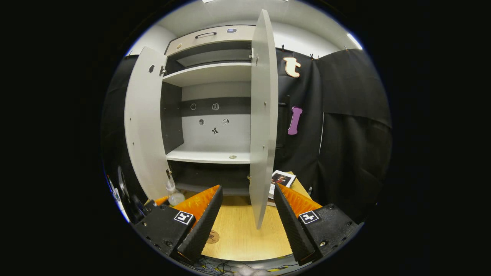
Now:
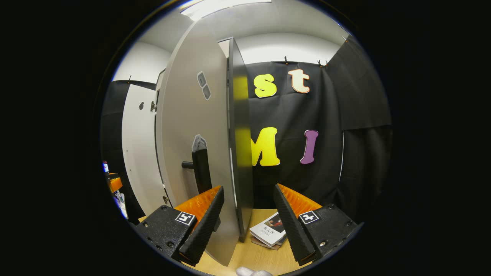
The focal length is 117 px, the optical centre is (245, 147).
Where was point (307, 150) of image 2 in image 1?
[292, 123]
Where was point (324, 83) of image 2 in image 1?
[312, 73]
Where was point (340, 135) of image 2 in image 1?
[321, 115]
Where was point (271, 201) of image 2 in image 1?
hidden
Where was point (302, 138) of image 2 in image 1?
[289, 113]
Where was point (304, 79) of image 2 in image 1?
[296, 67]
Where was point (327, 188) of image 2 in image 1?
[309, 159]
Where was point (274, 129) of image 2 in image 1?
hidden
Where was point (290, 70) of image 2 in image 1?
[285, 57]
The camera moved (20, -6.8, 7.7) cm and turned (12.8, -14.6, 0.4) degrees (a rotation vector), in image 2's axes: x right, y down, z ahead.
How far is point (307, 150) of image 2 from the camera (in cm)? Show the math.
In image 1: (292, 123)
Lens distortion: too large to triangulate
Estimated depth ≈ 83.5 cm
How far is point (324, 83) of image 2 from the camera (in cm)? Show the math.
In image 1: (312, 73)
Lens distortion: too large to triangulate
Estimated depth ≈ 71.4 cm
